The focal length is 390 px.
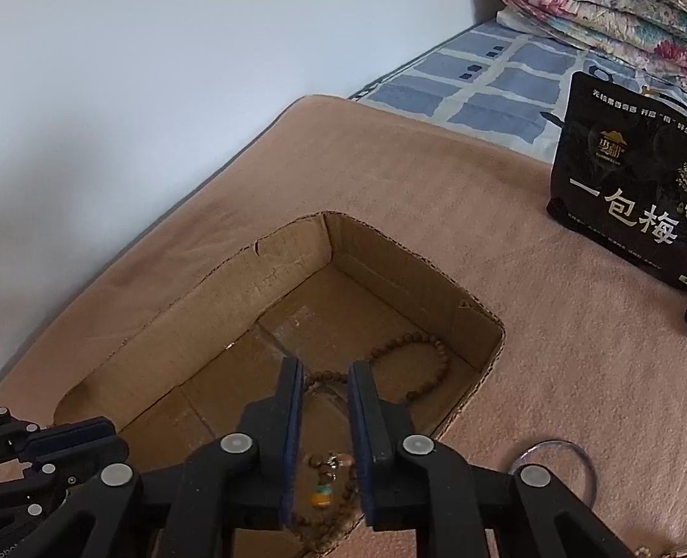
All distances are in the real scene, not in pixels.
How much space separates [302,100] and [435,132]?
187 mm

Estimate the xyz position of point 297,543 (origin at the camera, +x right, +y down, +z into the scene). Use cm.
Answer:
(-2.5, 16.0, 19.4)

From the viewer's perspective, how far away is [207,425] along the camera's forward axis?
0.809 feet

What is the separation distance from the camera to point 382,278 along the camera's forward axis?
287mm

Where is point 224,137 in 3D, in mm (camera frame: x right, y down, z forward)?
(-143, -172, 434)

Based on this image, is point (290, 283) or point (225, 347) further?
point (290, 283)

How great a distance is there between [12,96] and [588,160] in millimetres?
500

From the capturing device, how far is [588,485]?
19.3cm

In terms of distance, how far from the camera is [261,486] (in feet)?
0.22

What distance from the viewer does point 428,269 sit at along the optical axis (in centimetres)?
24.0

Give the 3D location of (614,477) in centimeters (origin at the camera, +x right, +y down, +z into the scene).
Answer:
(18.7, 13.6, 19.1)

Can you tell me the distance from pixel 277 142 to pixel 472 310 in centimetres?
33.6

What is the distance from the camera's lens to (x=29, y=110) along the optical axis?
0.24m

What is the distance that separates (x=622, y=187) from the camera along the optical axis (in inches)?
10.21

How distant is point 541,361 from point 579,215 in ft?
0.50

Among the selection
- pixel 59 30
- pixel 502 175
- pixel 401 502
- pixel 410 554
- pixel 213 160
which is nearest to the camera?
pixel 401 502

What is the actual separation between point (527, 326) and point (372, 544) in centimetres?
19.1

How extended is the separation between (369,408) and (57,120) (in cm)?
36.5

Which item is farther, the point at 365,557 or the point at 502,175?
the point at 502,175

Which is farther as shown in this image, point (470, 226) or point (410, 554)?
point (470, 226)

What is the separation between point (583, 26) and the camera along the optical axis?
0.63 m

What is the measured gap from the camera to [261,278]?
0.29 metres

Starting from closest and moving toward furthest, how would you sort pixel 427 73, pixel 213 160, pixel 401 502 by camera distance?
1. pixel 401 502
2. pixel 213 160
3. pixel 427 73
